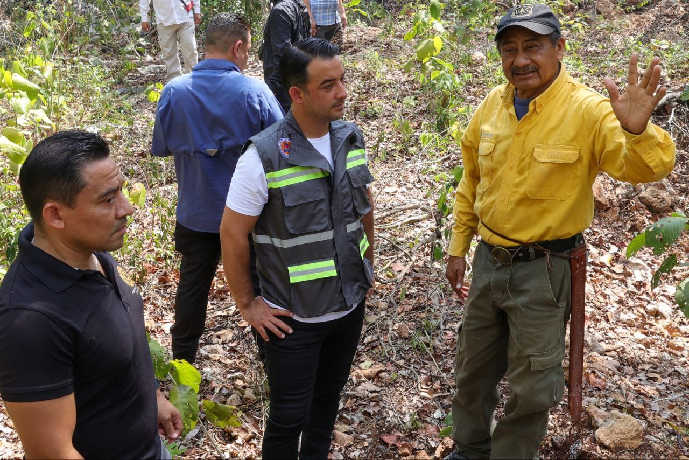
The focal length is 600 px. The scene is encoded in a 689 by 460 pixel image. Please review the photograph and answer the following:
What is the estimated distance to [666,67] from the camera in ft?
21.1

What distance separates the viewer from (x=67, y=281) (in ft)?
5.47

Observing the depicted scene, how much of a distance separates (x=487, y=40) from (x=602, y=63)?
1789 mm

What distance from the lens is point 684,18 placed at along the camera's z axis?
7730 mm

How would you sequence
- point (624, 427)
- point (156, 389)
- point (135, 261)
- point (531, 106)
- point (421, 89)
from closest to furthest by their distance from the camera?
point (156, 389), point (531, 106), point (624, 427), point (135, 261), point (421, 89)

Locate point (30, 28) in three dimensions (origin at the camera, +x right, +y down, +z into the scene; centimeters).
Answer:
(-344, -220, 654)

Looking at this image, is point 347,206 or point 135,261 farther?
point 135,261

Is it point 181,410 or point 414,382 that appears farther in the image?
point 414,382

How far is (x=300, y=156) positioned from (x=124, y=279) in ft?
2.81

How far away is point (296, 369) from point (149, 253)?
9.20ft

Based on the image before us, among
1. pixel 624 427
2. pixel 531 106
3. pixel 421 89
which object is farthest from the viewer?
pixel 421 89

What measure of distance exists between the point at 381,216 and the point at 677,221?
2682 millimetres

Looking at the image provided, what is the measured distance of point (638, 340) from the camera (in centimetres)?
409

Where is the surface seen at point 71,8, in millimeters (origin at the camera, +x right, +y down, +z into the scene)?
(-4274, -3457, 9328)

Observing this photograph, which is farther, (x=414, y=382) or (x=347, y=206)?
(x=414, y=382)

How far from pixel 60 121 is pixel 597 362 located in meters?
5.72

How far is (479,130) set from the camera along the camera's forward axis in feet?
9.53

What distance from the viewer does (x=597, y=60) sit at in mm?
7281

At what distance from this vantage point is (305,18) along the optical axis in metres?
5.75

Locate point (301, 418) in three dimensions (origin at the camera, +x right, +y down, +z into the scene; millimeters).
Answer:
(-192, 833, 2641)

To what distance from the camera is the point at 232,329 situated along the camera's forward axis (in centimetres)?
438

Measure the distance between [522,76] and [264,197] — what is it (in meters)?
1.23

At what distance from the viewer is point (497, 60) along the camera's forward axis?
7.73m
